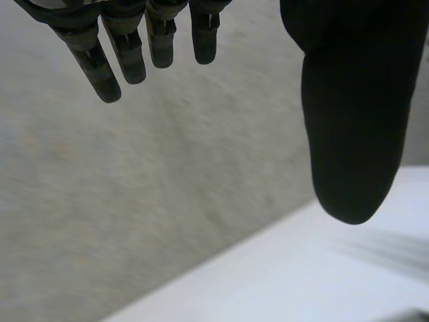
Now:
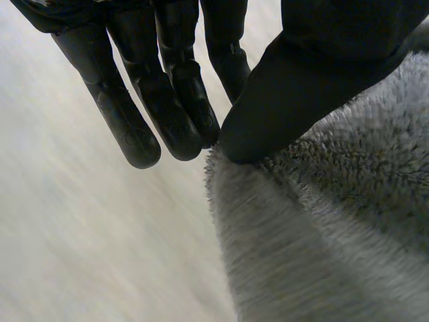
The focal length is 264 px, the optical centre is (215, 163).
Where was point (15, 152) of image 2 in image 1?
[51, 102]
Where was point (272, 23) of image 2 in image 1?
out of view
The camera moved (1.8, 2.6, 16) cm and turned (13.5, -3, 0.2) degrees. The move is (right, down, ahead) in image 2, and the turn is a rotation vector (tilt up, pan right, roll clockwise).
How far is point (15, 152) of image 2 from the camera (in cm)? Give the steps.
Match in image 1: (51, 102)
Lens distortion: small
With the camera's turn undone = (51, 102) rotated by (-13.5, 3, -0.2) degrees = (73, 167)
Disparity in x = 73 - 15 = 58 px
Pixels from centre = 73 - 215 = -142 px
Depth = (focal length · move right - pixels from centre · move ahead) / disparity = (264 · 1.8 - (-142) · 16) / 58 = (475.2 - (-2272)) / 58 = 2747.2 / 58 = 47.4 cm
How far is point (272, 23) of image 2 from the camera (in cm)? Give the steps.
Match in image 1: out of view, so can't triangulate
Depth ≈ 78.3 cm
